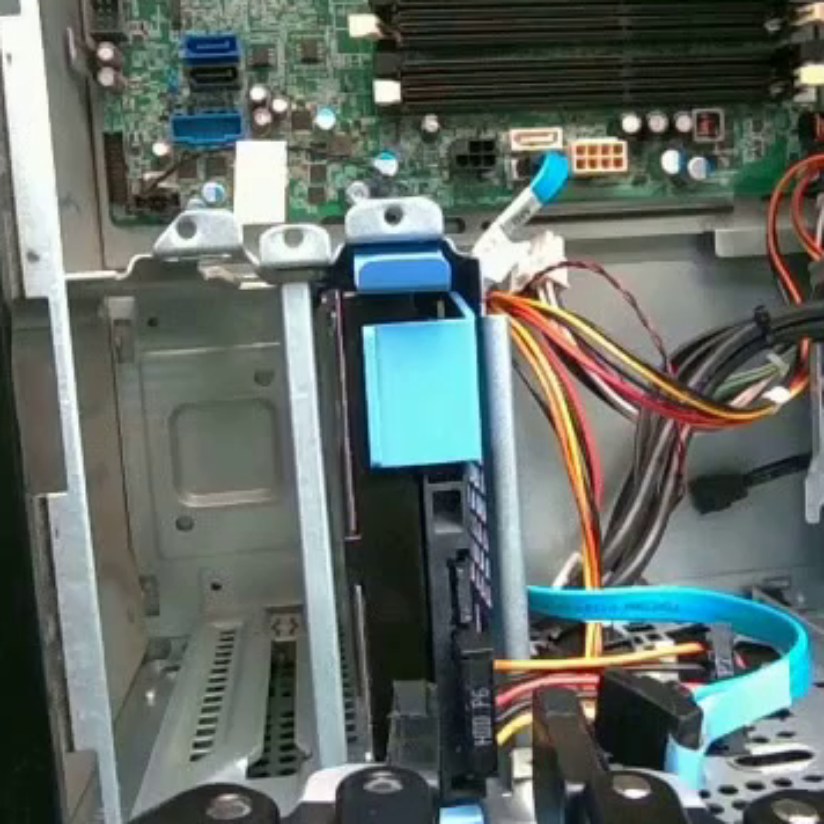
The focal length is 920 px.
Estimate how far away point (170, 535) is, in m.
0.313
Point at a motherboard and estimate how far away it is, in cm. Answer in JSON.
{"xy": [350, 5], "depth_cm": 29.3}
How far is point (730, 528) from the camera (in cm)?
34.1
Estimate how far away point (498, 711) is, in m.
0.171
